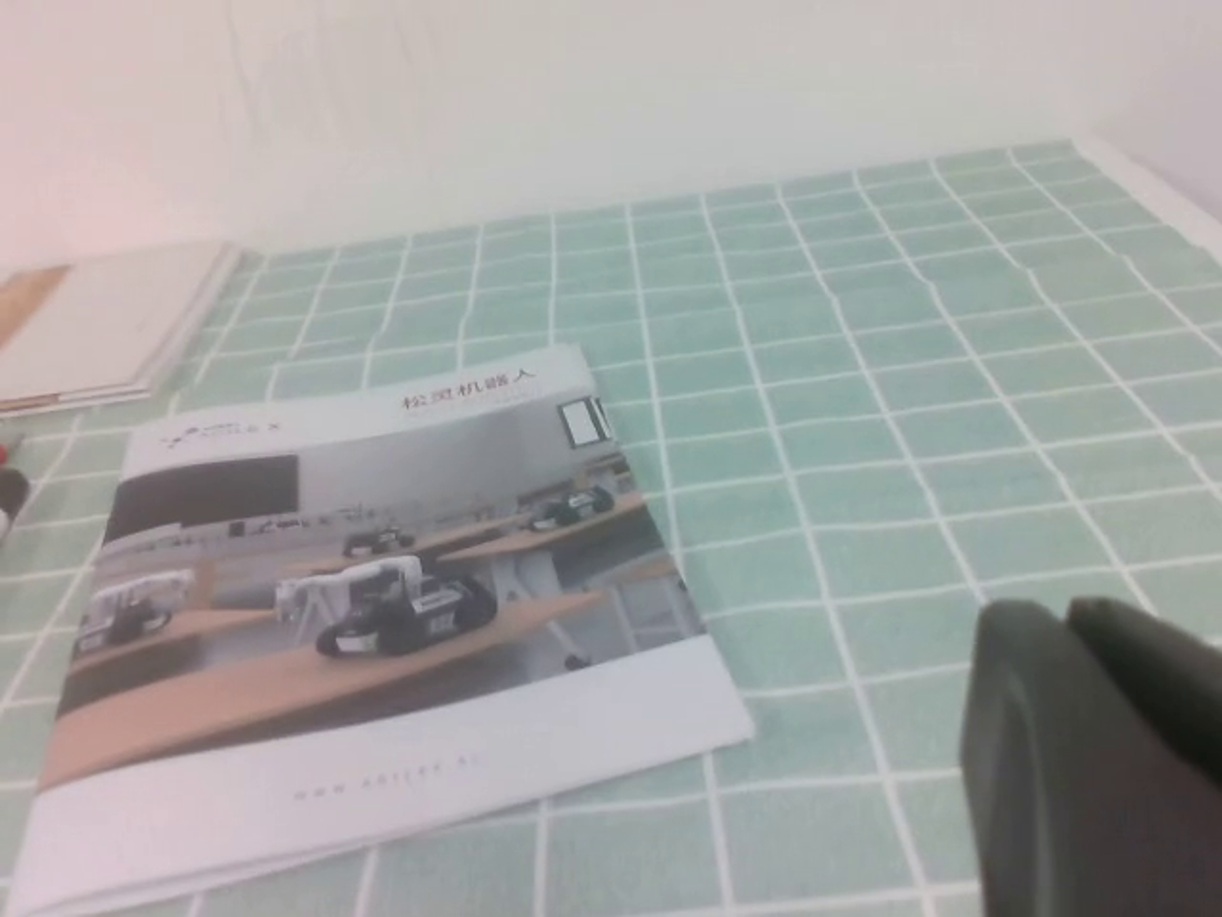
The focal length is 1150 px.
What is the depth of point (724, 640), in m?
0.37
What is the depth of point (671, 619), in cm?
37.9
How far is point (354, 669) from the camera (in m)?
0.38
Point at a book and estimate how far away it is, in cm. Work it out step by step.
Location: (388, 612)
Edges: (66, 685), (655, 528)
Span in the image = sqrt((655 - 66)^2 + (685 - 528)^2) = 610 px
True span ≈ 20.8 cm
Depth = focal length * true span / span in the image = 1150 * 20.8 / 610 = 39.2 cm
